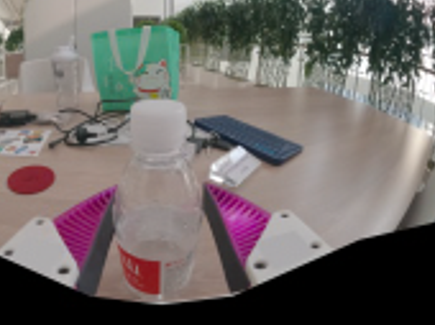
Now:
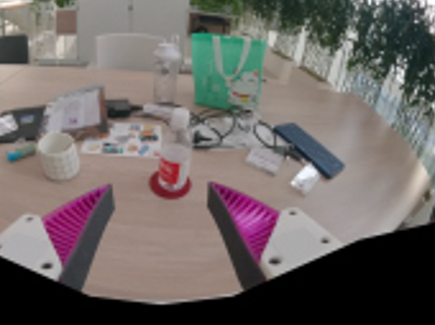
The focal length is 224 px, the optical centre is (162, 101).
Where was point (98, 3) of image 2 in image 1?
[44, 45]
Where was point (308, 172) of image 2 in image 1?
[237, 160]
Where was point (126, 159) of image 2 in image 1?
[0, 157]
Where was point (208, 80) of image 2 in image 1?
[110, 79]
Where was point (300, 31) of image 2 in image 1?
[252, 49]
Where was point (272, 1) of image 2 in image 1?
[220, 25]
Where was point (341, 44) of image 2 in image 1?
[295, 51]
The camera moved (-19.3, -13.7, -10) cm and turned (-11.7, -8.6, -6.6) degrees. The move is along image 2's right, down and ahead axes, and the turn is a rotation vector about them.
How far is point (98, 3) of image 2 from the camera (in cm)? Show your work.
In image 1: (44, 45)
Lens distortion: too large to triangulate
Depth ≈ 261.3 cm
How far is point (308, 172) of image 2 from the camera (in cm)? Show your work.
In image 1: (237, 160)
Lens distortion: too large to triangulate
Depth ≈ 44.4 cm
